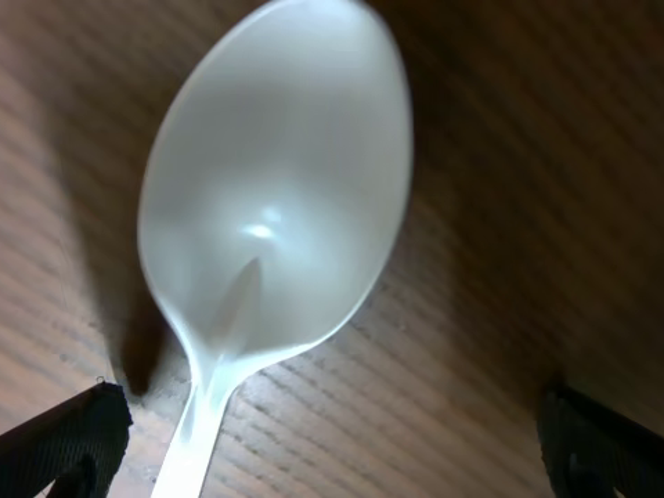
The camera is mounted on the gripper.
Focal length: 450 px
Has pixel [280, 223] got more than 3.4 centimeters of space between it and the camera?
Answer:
Yes
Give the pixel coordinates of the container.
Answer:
Not in view
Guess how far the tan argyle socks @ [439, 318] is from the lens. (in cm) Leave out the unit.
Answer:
Can't see any tan argyle socks
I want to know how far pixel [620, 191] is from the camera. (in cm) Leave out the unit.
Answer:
7
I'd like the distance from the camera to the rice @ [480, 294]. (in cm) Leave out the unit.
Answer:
Not visible
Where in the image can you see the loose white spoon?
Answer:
[277, 208]
